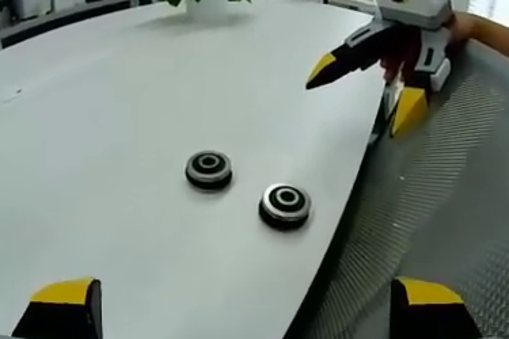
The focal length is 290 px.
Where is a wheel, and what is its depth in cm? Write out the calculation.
Pixel: (209, 170)
Opposite edges: (185, 170), (231, 170)
Span in pixels = 231 - 185 = 46 px
Physical span ≈ 4.3 cm
Distance = focal length * physical span / span in pixels = 290 * 4.3 / 46 = 27.1 cm
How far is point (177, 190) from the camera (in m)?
0.260
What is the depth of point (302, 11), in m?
1.252
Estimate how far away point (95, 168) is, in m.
0.271
